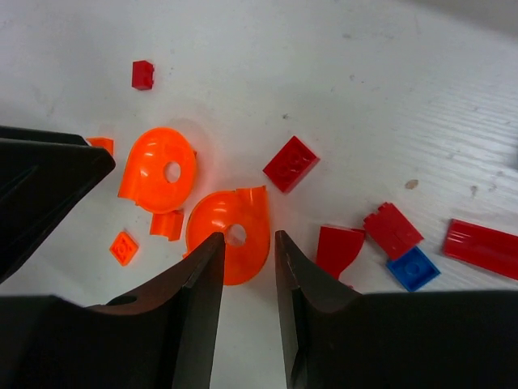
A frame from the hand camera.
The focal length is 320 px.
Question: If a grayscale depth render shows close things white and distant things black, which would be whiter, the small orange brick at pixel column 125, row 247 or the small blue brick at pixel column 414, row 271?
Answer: The small blue brick

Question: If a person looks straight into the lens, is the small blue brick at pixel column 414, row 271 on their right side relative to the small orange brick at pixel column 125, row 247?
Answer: No

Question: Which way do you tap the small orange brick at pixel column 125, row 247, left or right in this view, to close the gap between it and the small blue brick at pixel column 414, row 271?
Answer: Right

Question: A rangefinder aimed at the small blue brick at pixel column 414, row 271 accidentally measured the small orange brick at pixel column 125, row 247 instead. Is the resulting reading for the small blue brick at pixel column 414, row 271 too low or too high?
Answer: Too high

